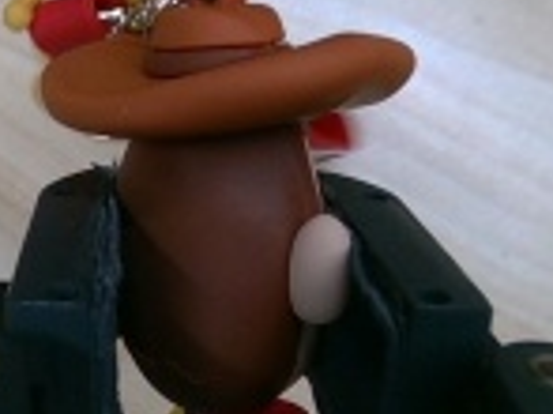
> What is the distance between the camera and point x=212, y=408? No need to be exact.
Its depth is about 9cm.
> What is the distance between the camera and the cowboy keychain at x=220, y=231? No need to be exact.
Its depth is about 9cm.
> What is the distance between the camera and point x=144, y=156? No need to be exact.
Its depth is about 9cm.
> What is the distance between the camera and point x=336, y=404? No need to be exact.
Its depth is about 9cm.
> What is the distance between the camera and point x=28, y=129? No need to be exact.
Its depth is about 20cm.
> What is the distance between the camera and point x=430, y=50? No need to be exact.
Its depth is about 23cm.
